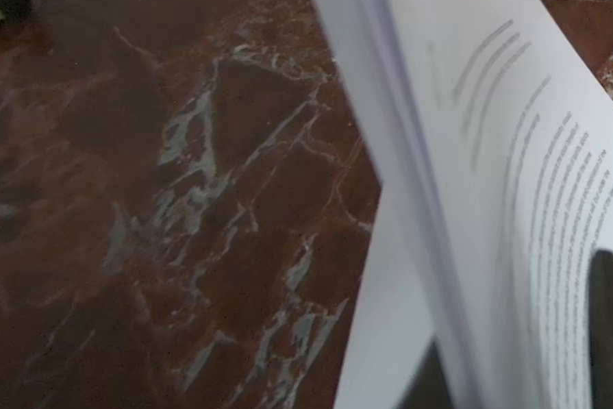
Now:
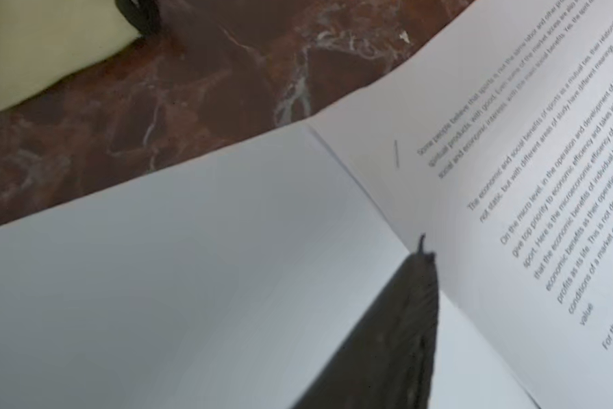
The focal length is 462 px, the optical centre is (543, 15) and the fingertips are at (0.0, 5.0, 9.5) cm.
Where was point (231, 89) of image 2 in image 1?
[110, 95]
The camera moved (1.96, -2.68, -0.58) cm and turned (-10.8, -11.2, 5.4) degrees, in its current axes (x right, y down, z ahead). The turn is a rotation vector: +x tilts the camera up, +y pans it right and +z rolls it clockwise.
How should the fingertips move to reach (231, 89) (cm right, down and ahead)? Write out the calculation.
In image 1: (110, 95)
Lens distortion: small
With the camera's turn undone = (110, 95) rotated by (10.8, 11.2, -5.4) degrees = (265, 32)
Parallax in y = 32 - 89 = -57 px
Pixels from centre = 32 - 15 = 17 px
Depth = (focal length * move down - pixels from centre * move ahead) / parallax = (462 * (-2.68) - 17 * (-0.58)) / (-57) = (-1238.16 - (-9.86)) / (-57) = -1228.3 / (-57) = 21.5 cm
Right of the camera ≈ -14.5 cm
Down from the camera ≈ 3.3 cm
Offset = (right, down, depth) - fingertips = (-14.5, 3.3, 21.5) - (0.0, 5.0, 9.5) = (-14.5, -1.7, 12.0) cm
Would closing now pinch that exact spot? no
